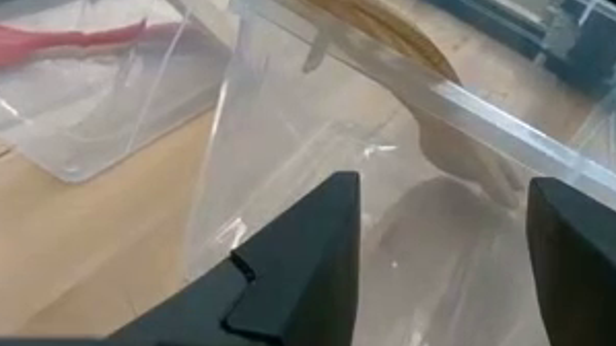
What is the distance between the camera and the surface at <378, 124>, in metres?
About 0.231 metres from the camera.

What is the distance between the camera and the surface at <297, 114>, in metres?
About 0.246 metres from the camera.

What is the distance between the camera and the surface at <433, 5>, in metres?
About 0.434 metres from the camera.

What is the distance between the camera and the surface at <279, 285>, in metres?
About 0.071 metres from the camera.

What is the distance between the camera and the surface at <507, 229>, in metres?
About 0.226 metres from the camera.

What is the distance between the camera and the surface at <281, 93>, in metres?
About 0.244 metres from the camera.

